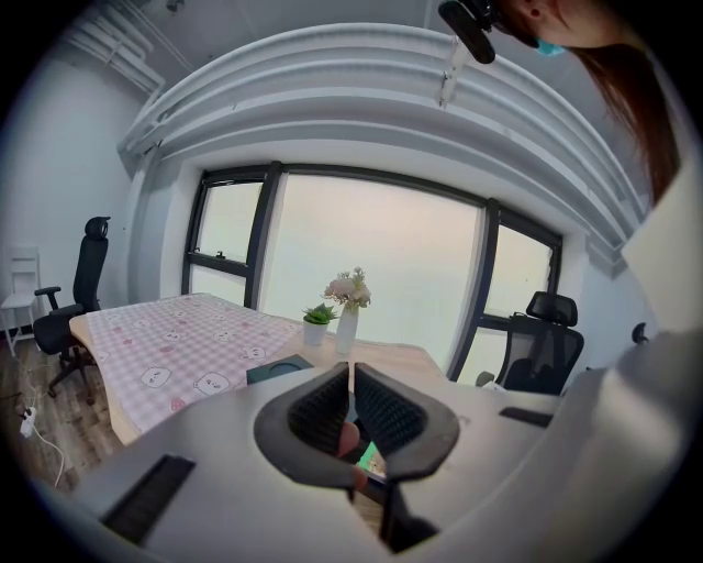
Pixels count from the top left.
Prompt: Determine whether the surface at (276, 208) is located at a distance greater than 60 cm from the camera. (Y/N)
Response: Y

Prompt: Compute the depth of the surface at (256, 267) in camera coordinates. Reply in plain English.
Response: It's 116.2 cm away.

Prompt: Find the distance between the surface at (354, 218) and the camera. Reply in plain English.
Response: The depth is 113.9 cm.

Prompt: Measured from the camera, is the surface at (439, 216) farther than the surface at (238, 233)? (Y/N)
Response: N

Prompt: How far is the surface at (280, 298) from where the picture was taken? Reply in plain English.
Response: Depth: 125.3 cm.

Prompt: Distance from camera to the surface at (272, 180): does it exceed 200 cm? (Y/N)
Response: N

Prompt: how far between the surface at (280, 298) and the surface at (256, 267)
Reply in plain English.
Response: The distance is about 30.4 cm.

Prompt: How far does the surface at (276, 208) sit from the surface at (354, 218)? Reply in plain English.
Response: Looks like 63.0 cm.

